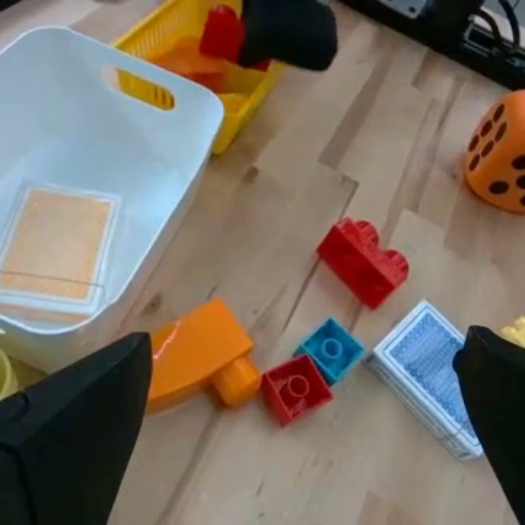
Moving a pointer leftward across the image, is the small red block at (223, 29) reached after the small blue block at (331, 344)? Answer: yes
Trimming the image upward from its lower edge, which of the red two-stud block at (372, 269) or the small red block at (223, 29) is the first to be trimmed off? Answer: the red two-stud block
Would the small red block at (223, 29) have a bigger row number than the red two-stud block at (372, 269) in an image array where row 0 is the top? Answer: no
